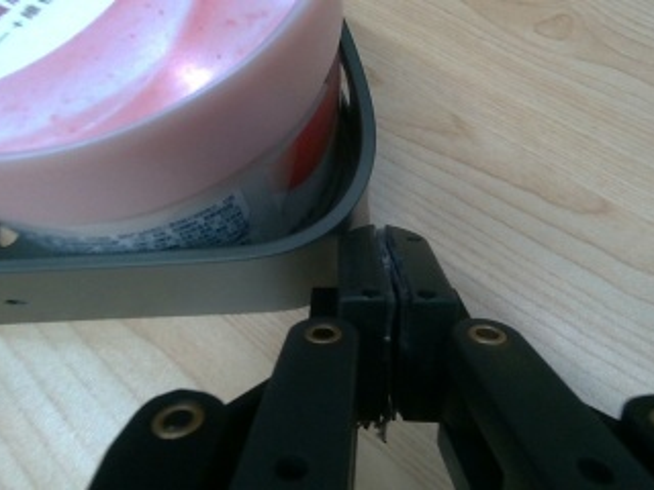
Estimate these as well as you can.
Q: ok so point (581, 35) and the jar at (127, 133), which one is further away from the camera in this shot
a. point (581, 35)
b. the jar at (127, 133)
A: a. point (581, 35)
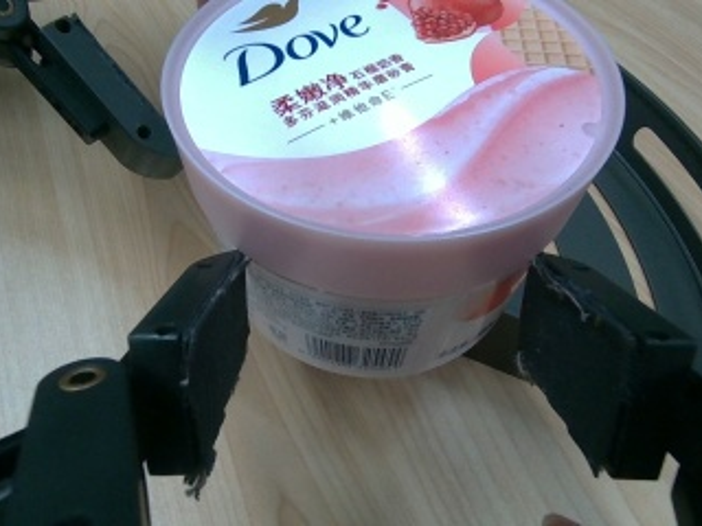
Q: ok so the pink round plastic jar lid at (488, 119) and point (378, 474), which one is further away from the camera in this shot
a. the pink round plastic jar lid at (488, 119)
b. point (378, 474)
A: b. point (378, 474)
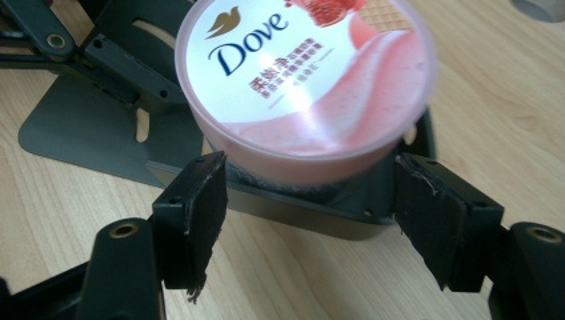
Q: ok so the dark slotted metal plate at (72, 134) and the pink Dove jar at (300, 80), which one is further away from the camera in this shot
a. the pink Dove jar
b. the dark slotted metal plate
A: b. the dark slotted metal plate
